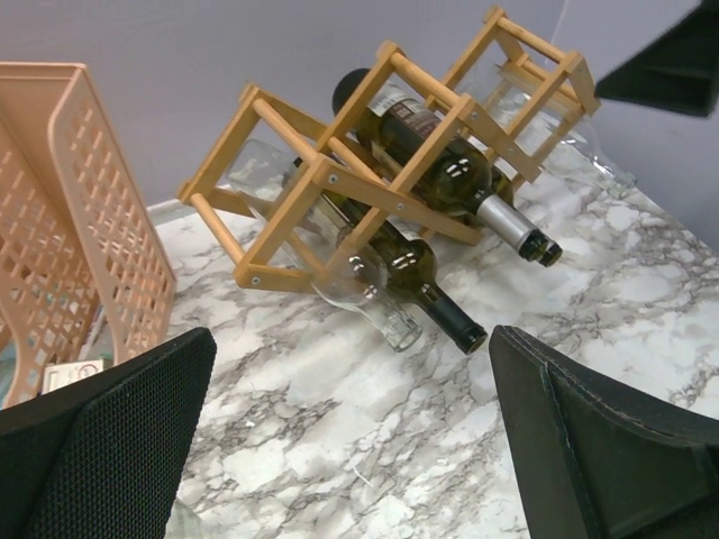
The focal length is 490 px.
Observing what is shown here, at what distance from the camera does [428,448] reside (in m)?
0.474

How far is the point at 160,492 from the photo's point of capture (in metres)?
0.113

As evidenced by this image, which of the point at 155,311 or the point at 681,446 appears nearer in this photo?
the point at 681,446

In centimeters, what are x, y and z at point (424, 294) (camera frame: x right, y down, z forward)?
(6.4, 2.5, 47.5)

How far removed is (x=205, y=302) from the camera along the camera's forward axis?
0.569 meters

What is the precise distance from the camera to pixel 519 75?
1.988ft

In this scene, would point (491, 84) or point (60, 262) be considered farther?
point (491, 84)

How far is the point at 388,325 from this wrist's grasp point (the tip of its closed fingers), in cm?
24.6

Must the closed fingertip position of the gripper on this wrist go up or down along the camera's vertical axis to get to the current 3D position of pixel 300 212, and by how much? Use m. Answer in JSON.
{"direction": "up", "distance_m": 0.066}

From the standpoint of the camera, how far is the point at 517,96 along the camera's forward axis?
0.632m

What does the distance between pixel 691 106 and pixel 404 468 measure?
0.375 m

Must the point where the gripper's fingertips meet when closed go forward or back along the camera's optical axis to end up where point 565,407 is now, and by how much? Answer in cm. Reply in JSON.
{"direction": "back", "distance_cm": 5.6}

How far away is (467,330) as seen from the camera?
45.1cm

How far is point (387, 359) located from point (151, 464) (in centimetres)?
43.5

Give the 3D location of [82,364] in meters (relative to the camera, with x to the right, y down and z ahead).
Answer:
(-0.251, 0.086, 0.445)

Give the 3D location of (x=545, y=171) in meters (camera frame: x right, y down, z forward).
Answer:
(0.286, -0.151, 0.737)

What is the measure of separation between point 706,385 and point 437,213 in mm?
359

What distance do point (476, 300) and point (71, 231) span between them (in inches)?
17.69

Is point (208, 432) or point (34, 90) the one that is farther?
point (208, 432)

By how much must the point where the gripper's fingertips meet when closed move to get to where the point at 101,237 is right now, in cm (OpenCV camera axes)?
(-20.6, -4.6, 25.0)

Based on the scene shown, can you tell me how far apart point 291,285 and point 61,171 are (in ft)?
0.633

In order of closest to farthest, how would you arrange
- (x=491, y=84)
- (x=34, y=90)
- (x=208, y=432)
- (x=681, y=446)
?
(x=681, y=446) < (x=34, y=90) < (x=208, y=432) < (x=491, y=84)

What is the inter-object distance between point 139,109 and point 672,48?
0.517 m

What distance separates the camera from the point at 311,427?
1.586ft

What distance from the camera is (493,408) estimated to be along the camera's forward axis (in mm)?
502

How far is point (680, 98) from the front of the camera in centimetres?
30.2

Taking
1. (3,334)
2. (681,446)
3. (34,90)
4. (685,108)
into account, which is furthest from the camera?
(3,334)
